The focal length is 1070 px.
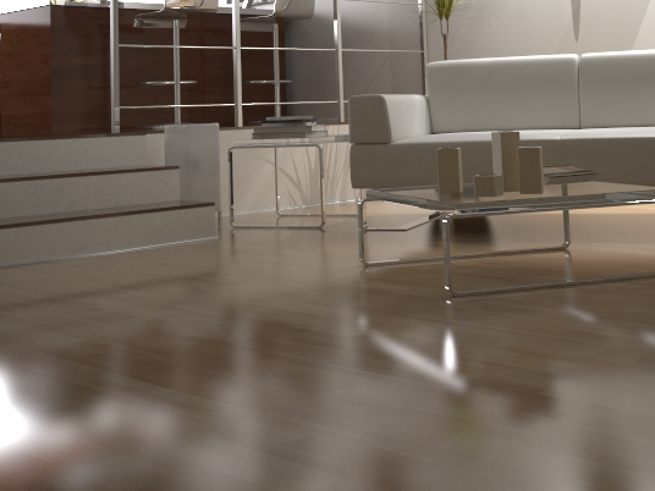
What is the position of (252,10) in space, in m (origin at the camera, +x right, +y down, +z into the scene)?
(-0.52, -1.59, 7.25)

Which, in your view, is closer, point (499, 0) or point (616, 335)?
point (616, 335)

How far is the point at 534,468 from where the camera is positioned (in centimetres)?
164

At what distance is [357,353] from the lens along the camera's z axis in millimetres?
2399

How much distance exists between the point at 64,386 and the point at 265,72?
5.37m

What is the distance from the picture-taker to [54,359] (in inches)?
96.7

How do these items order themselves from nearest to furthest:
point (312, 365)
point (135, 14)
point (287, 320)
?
point (312, 365) → point (287, 320) → point (135, 14)

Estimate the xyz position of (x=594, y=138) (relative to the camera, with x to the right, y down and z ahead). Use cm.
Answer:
(104, -41, 420)

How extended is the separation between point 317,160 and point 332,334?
3492 mm

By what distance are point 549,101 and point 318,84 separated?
2820mm

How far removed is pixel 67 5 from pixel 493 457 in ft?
18.4

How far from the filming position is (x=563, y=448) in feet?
5.63

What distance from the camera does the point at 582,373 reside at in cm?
216

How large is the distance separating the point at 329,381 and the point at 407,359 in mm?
223

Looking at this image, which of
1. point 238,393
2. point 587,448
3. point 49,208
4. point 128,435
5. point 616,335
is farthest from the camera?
point 49,208

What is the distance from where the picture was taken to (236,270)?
3.69m

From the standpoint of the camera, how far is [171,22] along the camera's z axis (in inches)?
257

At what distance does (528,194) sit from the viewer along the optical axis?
3.20 metres

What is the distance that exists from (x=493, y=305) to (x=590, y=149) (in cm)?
154

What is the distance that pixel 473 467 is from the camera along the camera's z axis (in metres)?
1.65

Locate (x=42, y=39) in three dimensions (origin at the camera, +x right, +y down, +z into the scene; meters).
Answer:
(-1.71, -1.20, 6.30)

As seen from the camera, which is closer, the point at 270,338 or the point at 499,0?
the point at 270,338

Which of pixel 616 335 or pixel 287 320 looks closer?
pixel 616 335
